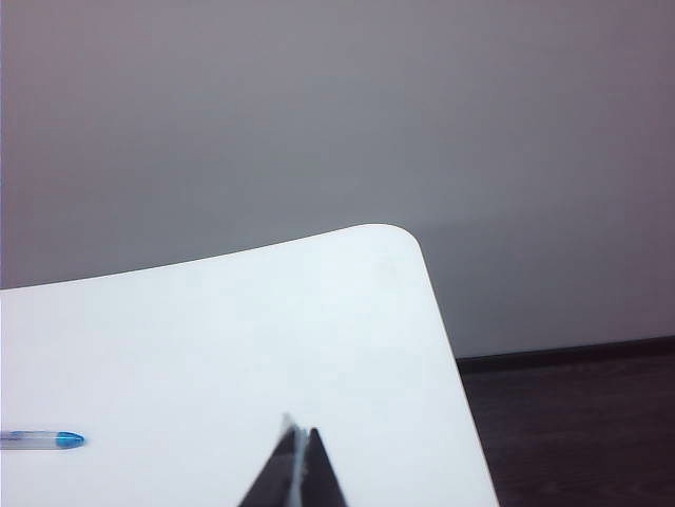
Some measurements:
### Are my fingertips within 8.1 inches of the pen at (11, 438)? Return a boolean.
false

